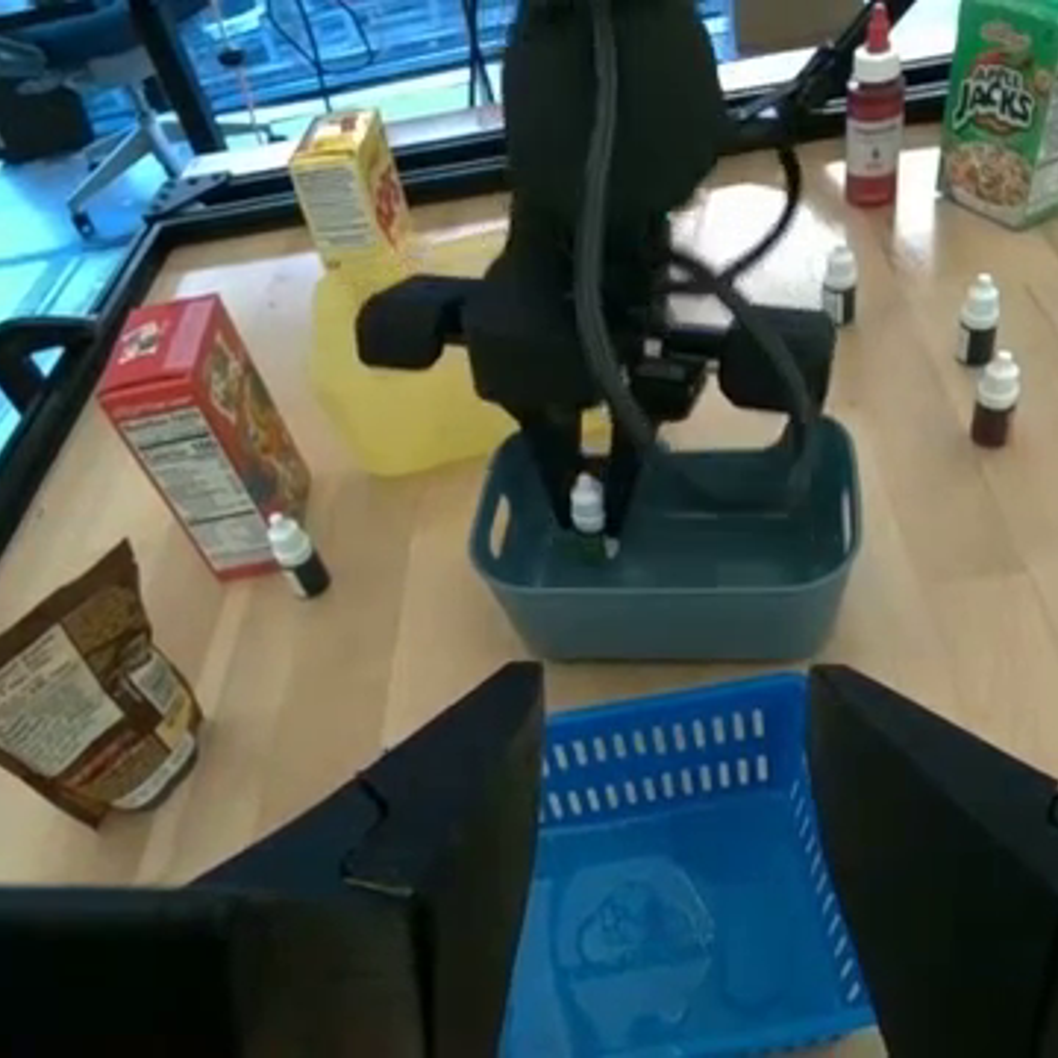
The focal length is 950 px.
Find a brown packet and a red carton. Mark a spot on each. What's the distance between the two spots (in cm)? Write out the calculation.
Brown packet: pixel (63, 695), depth ≈ 35.1 cm
Red carton: pixel (186, 407), depth ≈ 40.7 cm
Gap in the image plane ≈ 11.7 cm
Depth gap = 40.7 − 35.1 = 5.6 cm
Total distance = √(gap in the image plane² + depth gap²) = √(11.7² + 5.6²) = 13.0 cm
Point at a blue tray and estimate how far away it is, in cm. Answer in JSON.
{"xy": [683, 944], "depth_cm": 32.2}
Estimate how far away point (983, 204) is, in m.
0.599
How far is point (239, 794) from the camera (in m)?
0.395
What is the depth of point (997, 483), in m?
0.446
